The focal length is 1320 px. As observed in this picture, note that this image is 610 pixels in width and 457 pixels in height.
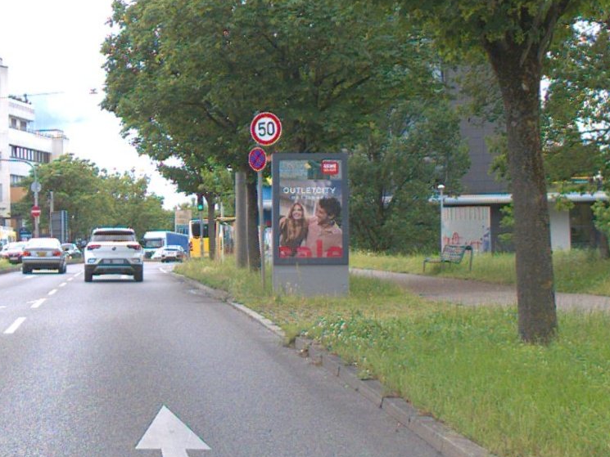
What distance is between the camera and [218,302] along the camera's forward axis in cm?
2423

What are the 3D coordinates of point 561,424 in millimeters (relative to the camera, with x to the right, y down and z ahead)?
(1508, 1111, 8134)

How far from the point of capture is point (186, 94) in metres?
32.8

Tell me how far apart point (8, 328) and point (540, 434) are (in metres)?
10.9

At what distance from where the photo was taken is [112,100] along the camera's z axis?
35042 millimetres

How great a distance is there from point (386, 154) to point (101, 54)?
39.1 m

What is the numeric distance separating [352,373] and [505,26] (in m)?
3.37

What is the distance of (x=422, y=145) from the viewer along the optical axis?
72.3m

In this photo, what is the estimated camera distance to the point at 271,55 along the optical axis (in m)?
27.0

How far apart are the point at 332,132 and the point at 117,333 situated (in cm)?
1089

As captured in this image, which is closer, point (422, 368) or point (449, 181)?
point (422, 368)

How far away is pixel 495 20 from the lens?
1261cm

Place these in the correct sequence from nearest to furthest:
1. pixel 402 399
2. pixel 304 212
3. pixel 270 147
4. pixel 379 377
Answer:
1. pixel 402 399
2. pixel 379 377
3. pixel 304 212
4. pixel 270 147

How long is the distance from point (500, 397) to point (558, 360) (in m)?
1.03

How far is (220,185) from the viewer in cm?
4523

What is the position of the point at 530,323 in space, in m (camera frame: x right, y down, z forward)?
(2.10, 0.85, 12.84)

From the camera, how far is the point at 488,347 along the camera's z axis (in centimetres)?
1198

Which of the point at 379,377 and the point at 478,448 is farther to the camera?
the point at 379,377

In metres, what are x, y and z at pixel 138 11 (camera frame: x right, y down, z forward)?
(-4.25, -5.32, 33.67)

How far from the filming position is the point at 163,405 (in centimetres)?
1047

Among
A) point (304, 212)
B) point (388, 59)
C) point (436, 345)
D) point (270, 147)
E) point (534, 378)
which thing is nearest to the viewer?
point (534, 378)

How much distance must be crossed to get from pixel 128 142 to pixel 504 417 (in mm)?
43285

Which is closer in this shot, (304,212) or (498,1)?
(498,1)
